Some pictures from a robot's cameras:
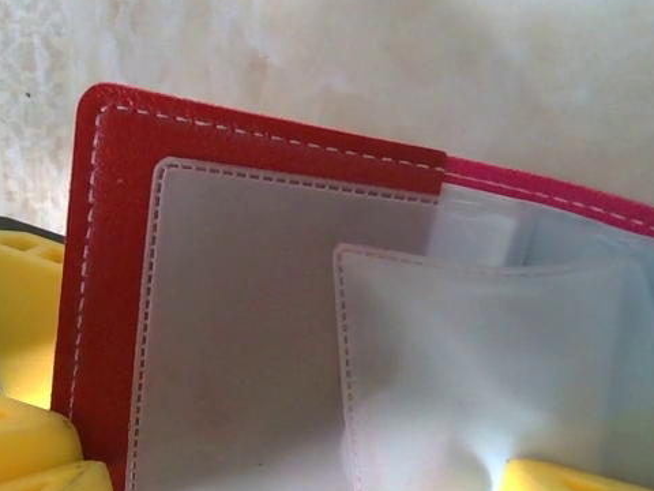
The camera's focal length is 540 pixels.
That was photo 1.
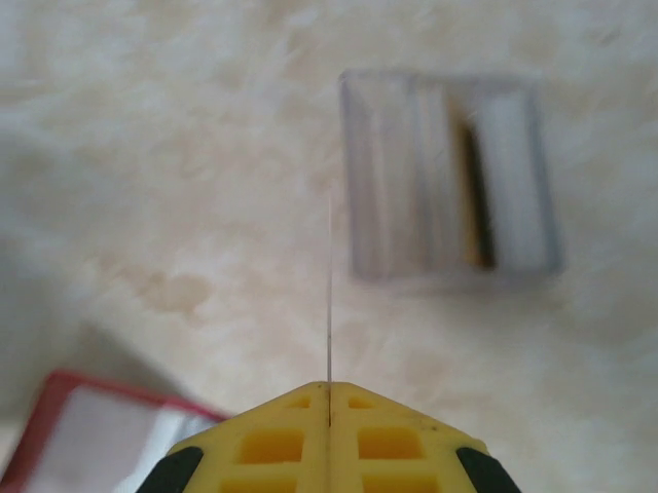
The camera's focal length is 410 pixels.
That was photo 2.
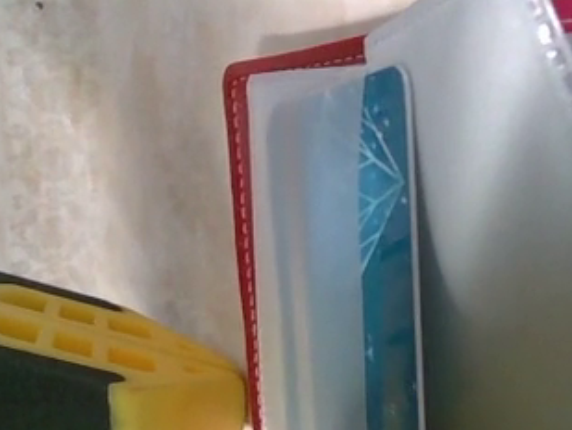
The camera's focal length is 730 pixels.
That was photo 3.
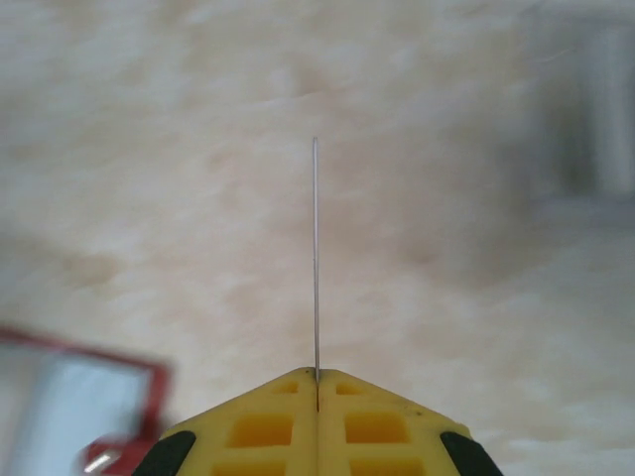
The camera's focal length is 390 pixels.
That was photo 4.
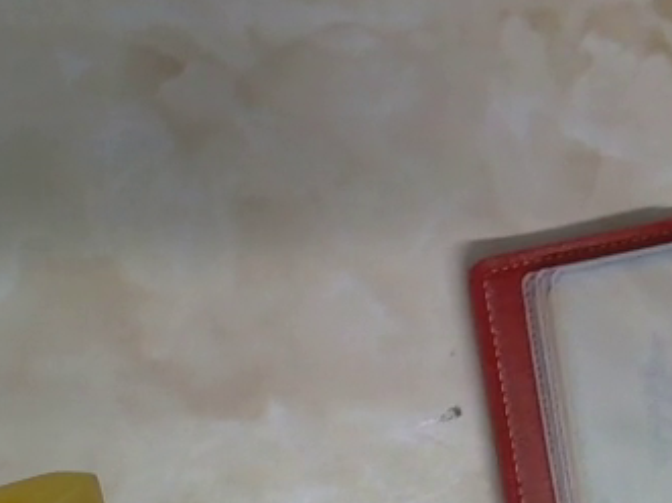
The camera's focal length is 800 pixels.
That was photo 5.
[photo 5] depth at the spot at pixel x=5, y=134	7in
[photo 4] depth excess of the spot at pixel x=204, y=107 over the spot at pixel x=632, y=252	2in
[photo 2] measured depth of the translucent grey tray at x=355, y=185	10in
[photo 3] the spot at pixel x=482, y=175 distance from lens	3in
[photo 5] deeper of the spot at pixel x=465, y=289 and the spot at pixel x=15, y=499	the spot at pixel x=465, y=289
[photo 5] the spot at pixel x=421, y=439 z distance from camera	8in
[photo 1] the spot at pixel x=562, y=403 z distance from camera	3in
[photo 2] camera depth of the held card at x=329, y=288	9in
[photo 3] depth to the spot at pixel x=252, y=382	6in
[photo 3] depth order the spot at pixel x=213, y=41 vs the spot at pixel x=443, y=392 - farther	the spot at pixel x=213, y=41
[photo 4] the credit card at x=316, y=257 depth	10in
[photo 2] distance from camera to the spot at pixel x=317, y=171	10in
